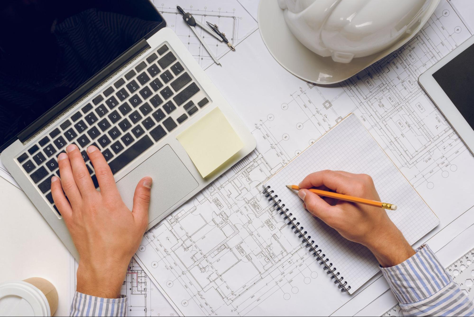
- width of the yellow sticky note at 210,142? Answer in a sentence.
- In reality, the yellow sticky note at 210,142 is 3.1 inches wide.
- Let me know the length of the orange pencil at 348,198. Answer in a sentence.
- In the real world, the longest dimension of the orange pencil at 348,198 is about 6.1 inches.
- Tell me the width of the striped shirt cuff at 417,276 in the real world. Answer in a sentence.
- The span of the striped shirt cuff at 417,276 from edge to edge is 3.3 inches.
